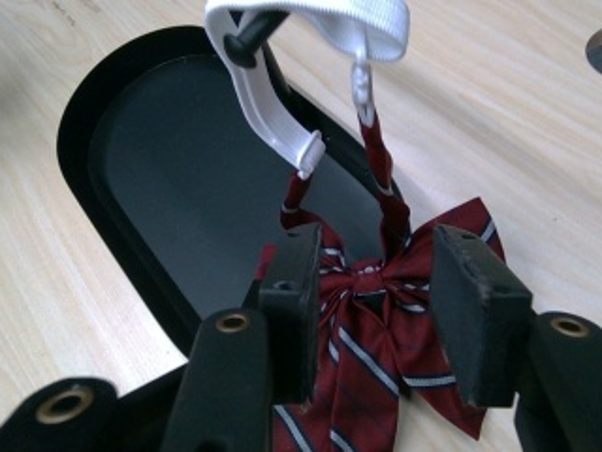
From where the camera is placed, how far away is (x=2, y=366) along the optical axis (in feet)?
0.94

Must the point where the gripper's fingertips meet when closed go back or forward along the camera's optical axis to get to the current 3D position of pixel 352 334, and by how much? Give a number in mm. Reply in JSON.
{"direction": "forward", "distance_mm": 86}

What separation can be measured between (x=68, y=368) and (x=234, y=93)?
0.22 m

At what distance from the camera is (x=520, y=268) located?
22.2cm

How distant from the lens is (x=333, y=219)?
0.854 ft

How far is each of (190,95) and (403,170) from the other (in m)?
0.18

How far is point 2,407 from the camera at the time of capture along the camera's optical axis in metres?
0.28

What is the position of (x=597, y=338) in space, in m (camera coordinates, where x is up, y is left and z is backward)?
(-0.018, -0.047, -0.060)

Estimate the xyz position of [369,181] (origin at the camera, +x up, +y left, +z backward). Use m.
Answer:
(0.029, -0.045, -0.262)

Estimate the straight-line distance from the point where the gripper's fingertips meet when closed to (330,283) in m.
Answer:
0.10

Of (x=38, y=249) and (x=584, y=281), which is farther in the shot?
(x=38, y=249)

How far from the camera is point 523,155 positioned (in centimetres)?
24.6

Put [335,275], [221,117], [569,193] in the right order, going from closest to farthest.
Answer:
[335,275] < [569,193] < [221,117]

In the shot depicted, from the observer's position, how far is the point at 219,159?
302 mm

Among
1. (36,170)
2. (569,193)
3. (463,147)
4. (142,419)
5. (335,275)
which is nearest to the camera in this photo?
(142,419)

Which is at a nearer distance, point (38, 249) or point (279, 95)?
point (279, 95)

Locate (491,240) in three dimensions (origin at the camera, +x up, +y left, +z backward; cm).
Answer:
(-0.7, -9.1, -18.6)

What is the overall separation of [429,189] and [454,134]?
0.142ft

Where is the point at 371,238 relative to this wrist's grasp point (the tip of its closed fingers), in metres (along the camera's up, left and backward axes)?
(-0.001, -0.025, -0.137)

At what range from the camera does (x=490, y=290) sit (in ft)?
0.23

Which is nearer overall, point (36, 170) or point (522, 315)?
point (522, 315)

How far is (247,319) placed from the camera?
7.1 cm

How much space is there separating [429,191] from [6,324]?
303mm

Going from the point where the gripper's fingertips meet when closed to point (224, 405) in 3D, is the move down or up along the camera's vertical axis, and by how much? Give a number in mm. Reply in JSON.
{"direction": "down", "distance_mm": 16}

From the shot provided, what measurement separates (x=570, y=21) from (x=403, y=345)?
25.8 centimetres

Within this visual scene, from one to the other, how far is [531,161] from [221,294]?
0.21 m

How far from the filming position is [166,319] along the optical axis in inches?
10.32
